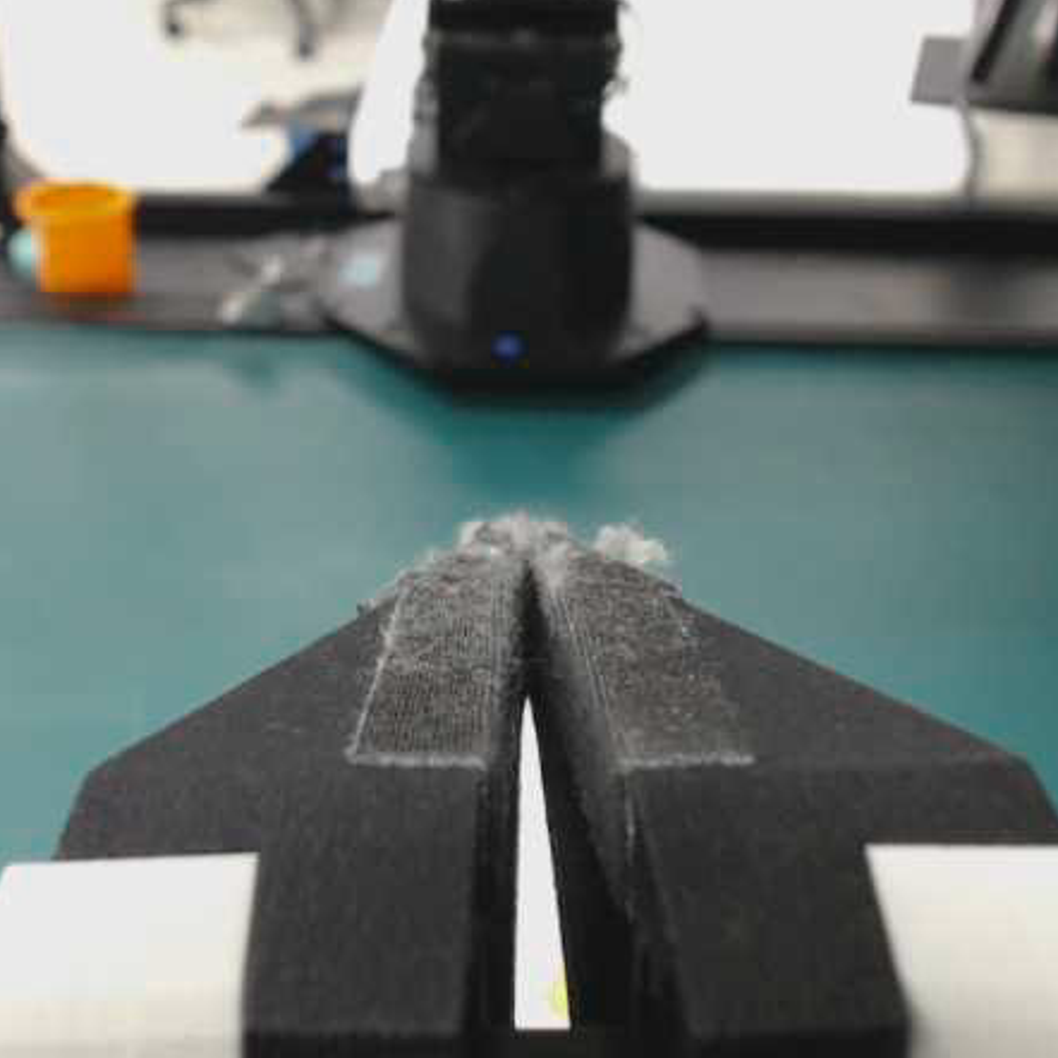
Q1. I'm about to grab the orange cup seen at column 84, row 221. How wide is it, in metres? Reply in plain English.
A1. It measures about 0.048 m.

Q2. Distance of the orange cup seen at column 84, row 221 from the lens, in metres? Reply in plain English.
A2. Approximately 0.793 m.

